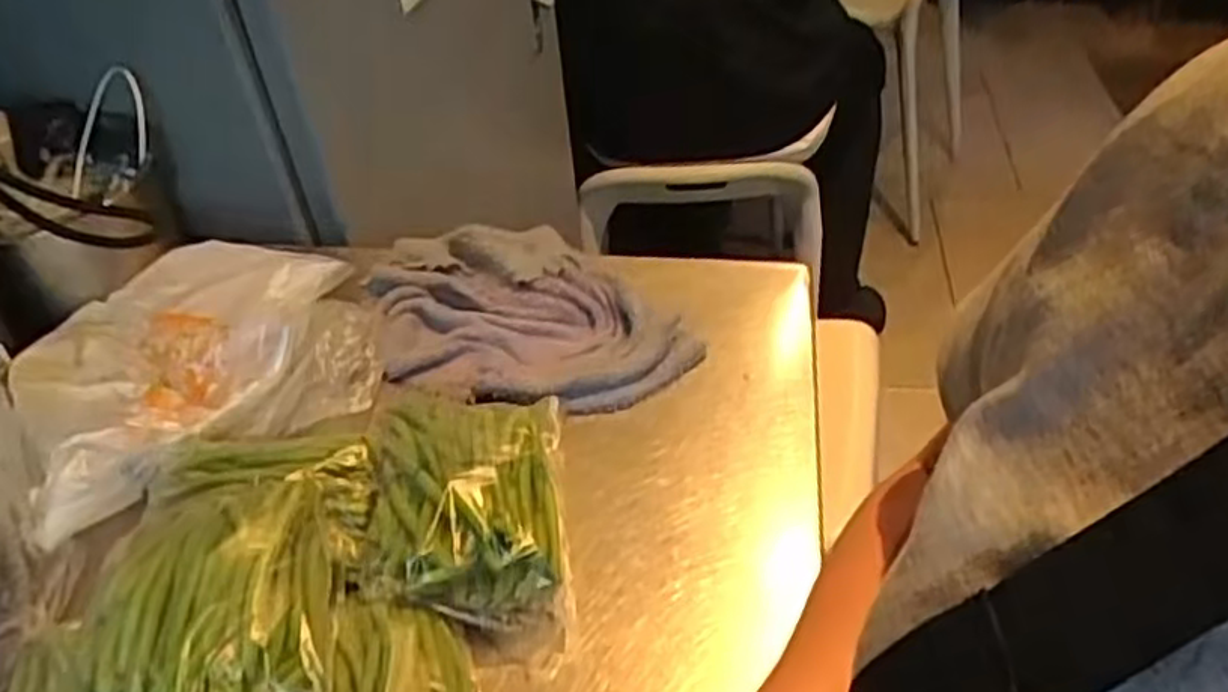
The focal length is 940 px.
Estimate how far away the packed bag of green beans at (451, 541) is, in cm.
49.2
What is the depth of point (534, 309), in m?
0.610
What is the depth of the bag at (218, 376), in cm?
57.0
